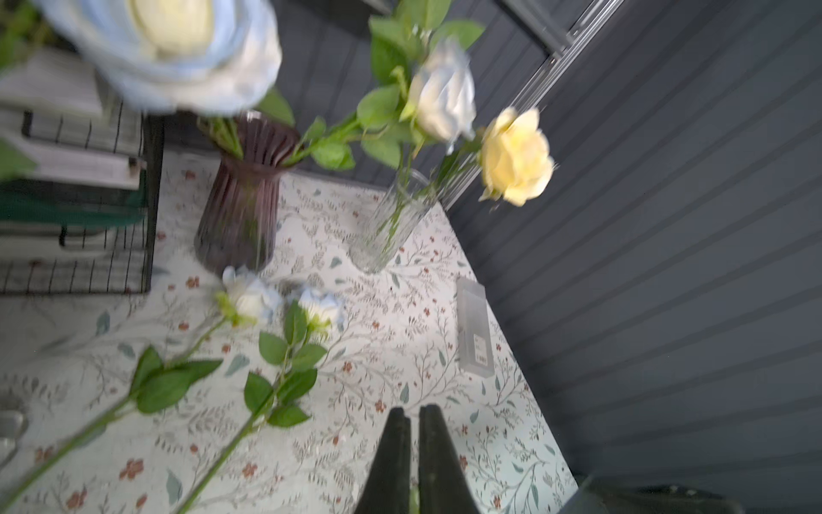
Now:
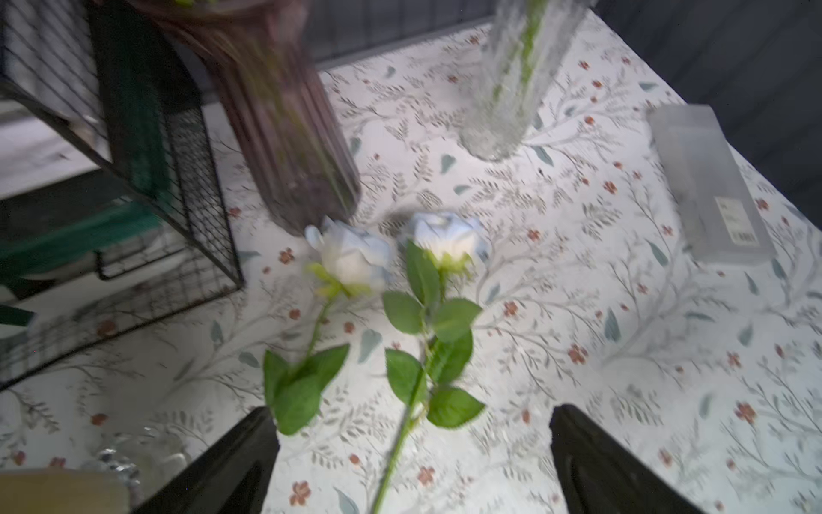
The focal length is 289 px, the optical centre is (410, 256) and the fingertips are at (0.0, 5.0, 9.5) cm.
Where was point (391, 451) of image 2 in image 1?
[227, 447]
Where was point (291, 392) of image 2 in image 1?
[163, 379]
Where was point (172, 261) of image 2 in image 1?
[94, 254]
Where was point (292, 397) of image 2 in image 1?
[163, 383]
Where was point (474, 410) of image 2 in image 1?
[302, 420]
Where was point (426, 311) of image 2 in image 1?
[290, 349]
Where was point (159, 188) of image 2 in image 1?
[140, 206]
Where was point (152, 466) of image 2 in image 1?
out of view
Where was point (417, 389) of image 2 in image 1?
[264, 405]
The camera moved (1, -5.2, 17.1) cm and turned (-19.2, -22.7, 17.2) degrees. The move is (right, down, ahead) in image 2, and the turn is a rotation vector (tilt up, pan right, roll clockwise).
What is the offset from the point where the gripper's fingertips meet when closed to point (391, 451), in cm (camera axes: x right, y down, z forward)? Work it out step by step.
Same point in image 1: (227, 447)
Lens distortion: small
With the camera's turn undone = (227, 447) rotated by (19.2, 22.7, -17.2) degrees = (409, 336)
Shift in y = 336 - 451 = -115 px
Pixels from centre = 336 - 256 = 80 px
Depth = (focal length * move down - pixels from centre * move ahead) / shift = (289 * (-5.2) - 80 * 17.1) / (-115) = (-1502.8 - 1368) / (-115) = -2870.8 / (-115) = 25.0 cm
Right of the camera: about -1.7 cm
Down from the camera: about 15.8 cm
From the fingertips = (right, down, depth) - fingertips = (-1.7, 15.8, 25.0) - (0.0, 5.0, 9.5) = (-1.7, 10.8, 15.5) cm
Between the fingers? no
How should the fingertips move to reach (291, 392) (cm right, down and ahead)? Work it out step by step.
Same point in image 1: (163, 379)
Lens distortion: small
With the camera's turn undone = (163, 379) rotated by (19.2, 22.7, -17.2) degrees = (349, 299)
Shift in y = 299 - 392 = -93 px
Pixels from centre = 299 - 256 = 43 px
Depth = (focal length * move down - pixels from centre * move ahead) / shift = (289 * (-5.2) - 43 * 17.1) / (-93) = (-1502.8 - 735.3) / (-93) = -2238.1 / (-93) = 24.1 cm
Right of the camera: about -10.0 cm
Down from the camera: about 10.6 cm
From the fingertips = (right, down, depth) - fingertips = (-10.0, 10.6, 24.1) - (0.0, 5.0, 9.5) = (-10.0, 5.6, 14.6) cm
Between the fingers? no
